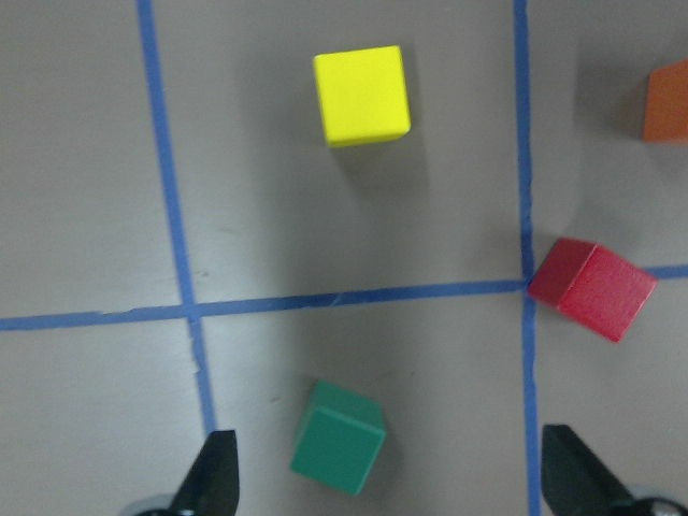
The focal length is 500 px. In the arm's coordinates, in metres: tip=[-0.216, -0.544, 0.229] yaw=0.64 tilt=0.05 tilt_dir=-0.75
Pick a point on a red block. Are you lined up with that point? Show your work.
Red block: pixel (586, 282)
Spot straight below the gripper: (361, 294)
Gap right in the picture ≈ 0.144 m
Gap up in the picture ≈ 0.018 m
Picture right, in the arm's axes = (cos(yaw), sin(yaw)) = (cos(0.64), sin(0.64)) = (0.802, 0.597)
Picture up, in the arm's axes = (-sin(yaw), cos(yaw)) = (-0.597, 0.802)
Move = gap right · picture right + gap up · picture up = 0.144 · (0.802, 0.597) + 0.018 · (-0.597, 0.802) = (0.105, 0.100) m
New position = tip + move = (-0.216, -0.544) + (0.105, 0.100) = (-0.111, -0.444) m
Distance to move = √(0.105² + 0.100²) = 0.145 m
Lined up (within 0.02 m)? 0.145 ≥ 0.02, so no
